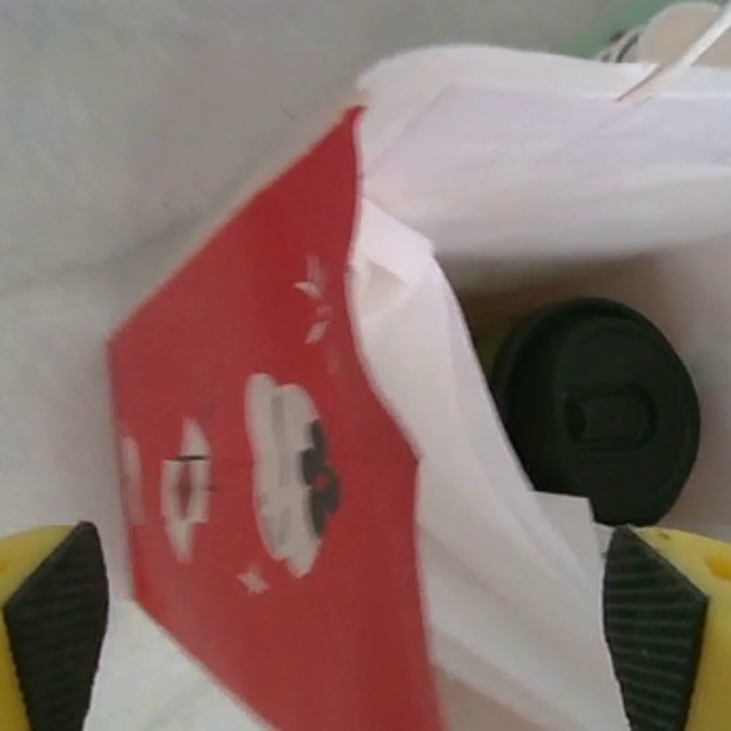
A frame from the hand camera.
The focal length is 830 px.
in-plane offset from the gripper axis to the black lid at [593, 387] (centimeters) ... 9 right; 10 down
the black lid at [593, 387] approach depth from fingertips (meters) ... 0.17
